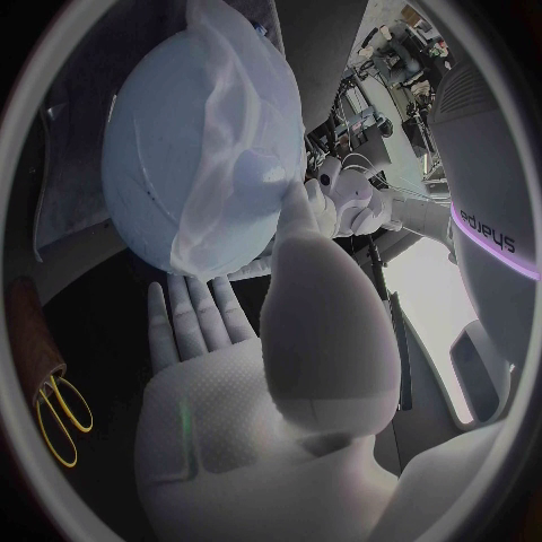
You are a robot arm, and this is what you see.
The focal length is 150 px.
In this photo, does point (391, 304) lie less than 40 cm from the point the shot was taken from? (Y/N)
N
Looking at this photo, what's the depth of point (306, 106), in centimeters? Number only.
31.4
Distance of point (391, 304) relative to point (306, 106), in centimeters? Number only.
64.3
